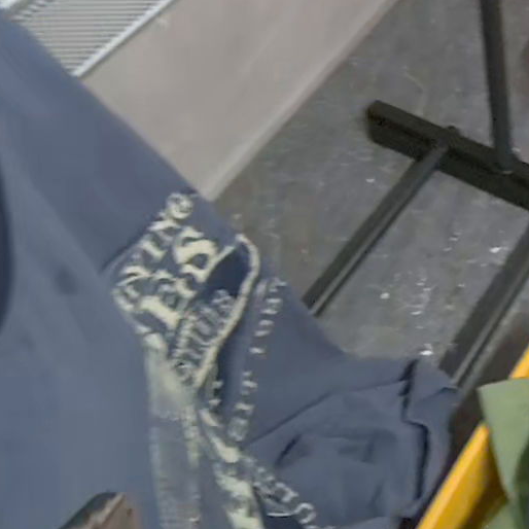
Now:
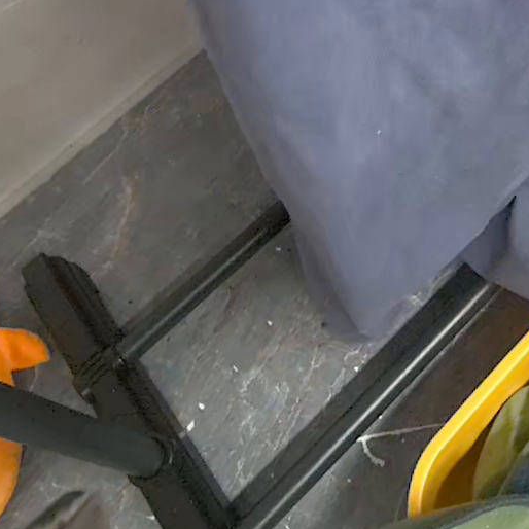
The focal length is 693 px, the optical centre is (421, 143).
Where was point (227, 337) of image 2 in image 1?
out of view
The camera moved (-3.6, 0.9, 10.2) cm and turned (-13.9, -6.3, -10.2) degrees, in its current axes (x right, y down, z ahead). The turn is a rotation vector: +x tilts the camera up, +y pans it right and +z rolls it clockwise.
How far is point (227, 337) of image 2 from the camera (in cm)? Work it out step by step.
Same point in image 1: out of view, so can't triangulate
Depth by eye ≈ 53.7 cm
